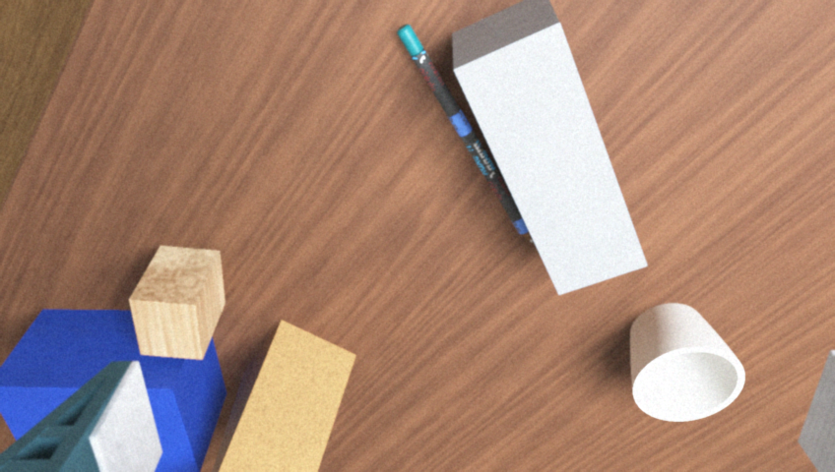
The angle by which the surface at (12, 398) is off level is 0 deg.
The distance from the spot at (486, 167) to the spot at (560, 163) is 5.2 centimeters.
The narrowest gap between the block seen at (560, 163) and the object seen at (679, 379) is 6.1 centimeters.
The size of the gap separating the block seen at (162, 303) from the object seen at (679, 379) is 23.5 centimeters.
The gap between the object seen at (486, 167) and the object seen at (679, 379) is 8.5 centimeters.
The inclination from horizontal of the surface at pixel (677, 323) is 79 deg.
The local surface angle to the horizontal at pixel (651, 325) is 78 deg.
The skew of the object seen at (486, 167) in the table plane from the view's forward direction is 33 deg.
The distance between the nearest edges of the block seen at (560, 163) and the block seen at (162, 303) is 16.8 centimeters.
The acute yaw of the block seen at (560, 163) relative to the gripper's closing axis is 65 deg.
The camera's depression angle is 55 deg.
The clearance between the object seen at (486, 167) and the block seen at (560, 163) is 0.4 centimeters.
